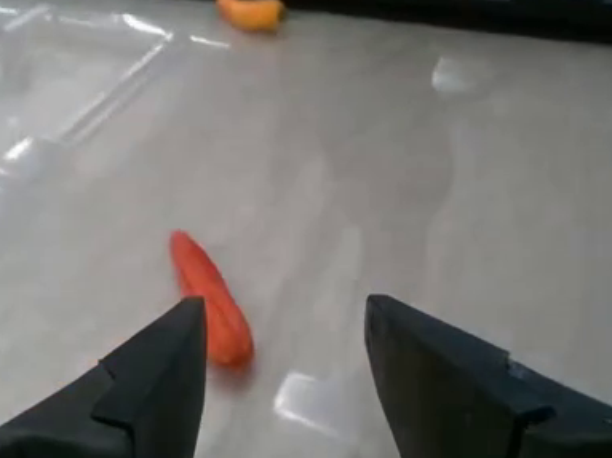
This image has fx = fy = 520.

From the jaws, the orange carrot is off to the left as seen in the photo.
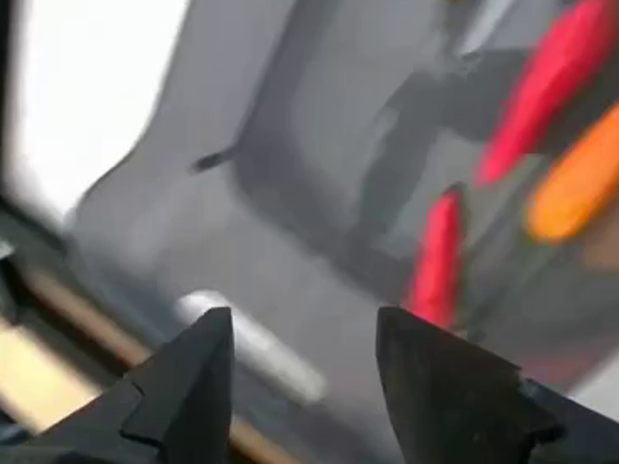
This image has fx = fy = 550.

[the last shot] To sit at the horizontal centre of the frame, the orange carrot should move left.
